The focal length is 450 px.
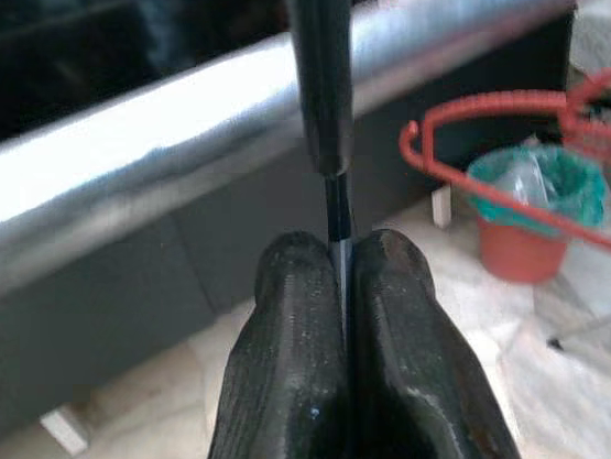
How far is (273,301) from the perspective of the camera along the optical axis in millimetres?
72

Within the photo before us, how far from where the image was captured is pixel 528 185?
1004 mm

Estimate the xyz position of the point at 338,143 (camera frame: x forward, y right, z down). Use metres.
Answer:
(0.078, 0.006, -0.015)

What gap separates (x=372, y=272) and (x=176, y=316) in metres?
0.83

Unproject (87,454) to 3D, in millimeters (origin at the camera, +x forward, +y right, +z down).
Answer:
(939, -462, 476)

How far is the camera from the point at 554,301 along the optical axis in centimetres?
101.8

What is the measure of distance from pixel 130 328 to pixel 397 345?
84.0 cm

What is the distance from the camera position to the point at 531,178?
3.309 feet

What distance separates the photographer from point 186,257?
0.81 meters

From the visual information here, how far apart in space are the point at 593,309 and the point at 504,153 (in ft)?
1.34

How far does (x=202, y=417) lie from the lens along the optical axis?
95.8 cm

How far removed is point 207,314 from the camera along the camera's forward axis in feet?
2.88

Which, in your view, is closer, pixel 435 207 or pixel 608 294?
pixel 608 294

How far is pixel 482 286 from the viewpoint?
43.33 inches

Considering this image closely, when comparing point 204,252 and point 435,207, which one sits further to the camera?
point 435,207

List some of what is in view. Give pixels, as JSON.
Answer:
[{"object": "silver rail", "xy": [170, 149]}, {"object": "thin black hanger", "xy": [318, 61]}]

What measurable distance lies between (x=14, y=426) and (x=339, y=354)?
95.5 cm

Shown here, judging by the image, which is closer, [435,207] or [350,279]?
[350,279]
